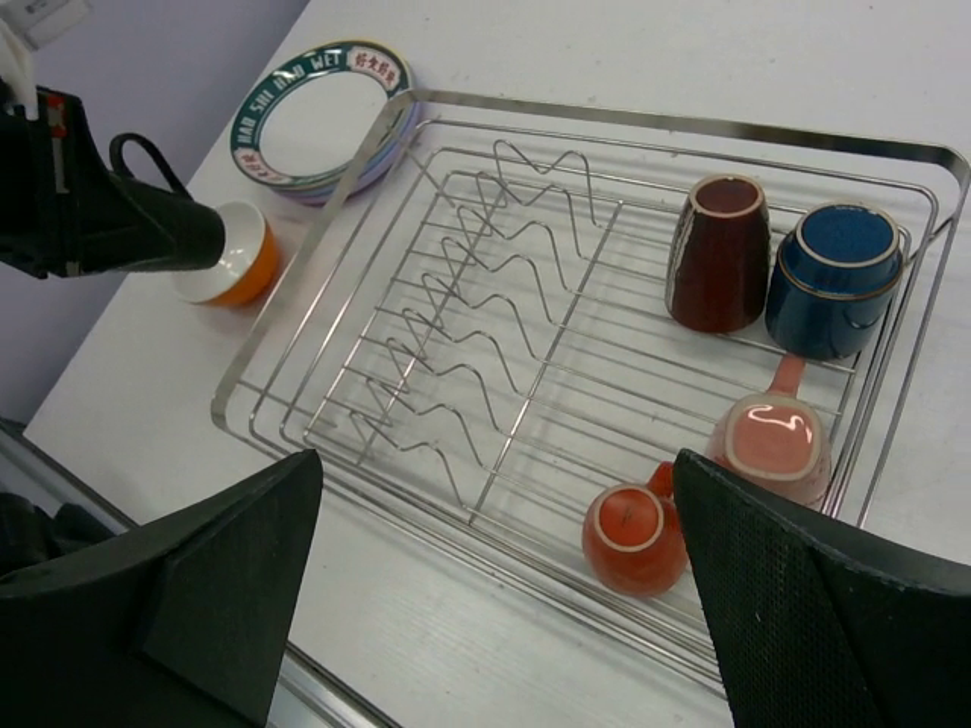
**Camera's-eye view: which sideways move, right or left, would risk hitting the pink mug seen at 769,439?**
Right.

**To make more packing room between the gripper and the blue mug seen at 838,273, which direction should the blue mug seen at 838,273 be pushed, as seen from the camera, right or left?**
Right.

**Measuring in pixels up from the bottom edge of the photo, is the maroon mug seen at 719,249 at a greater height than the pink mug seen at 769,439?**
Yes.

